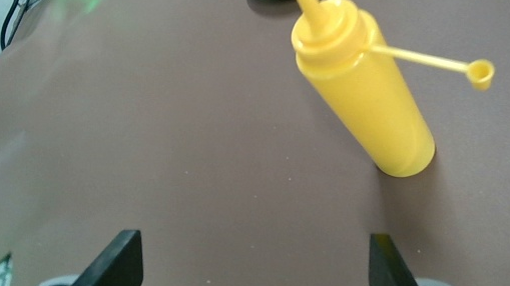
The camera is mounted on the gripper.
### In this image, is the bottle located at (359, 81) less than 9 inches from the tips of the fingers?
Yes.

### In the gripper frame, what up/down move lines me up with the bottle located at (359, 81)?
Up: 2.6 inches.

